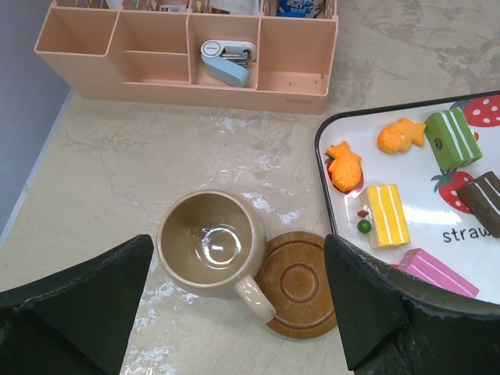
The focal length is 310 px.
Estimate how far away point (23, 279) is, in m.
0.345
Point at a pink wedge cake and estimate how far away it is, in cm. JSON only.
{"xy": [419, 263], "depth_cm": 29.9}
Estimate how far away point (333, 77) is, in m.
0.403
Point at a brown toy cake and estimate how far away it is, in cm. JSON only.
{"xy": [480, 194], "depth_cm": 32.1}
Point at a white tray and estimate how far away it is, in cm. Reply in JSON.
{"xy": [433, 220], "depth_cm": 33.9}
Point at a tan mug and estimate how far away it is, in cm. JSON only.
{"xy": [211, 240], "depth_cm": 33.6}
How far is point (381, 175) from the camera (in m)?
0.357
